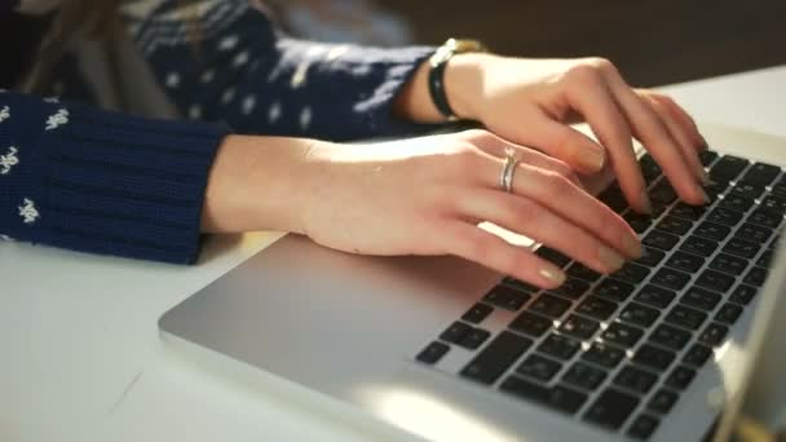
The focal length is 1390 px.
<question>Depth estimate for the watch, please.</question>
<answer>~817 mm.</answer>
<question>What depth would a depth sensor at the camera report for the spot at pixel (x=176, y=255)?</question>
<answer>~678 mm.</answer>
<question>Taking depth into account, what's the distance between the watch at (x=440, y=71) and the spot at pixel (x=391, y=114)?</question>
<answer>~39 mm.</answer>
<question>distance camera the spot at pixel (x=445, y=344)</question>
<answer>~588 mm.</answer>
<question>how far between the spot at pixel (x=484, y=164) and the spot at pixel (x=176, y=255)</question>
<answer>~157 mm.</answer>
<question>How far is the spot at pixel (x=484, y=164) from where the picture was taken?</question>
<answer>~651 mm.</answer>
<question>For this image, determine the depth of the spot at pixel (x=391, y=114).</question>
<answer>~825 mm.</answer>
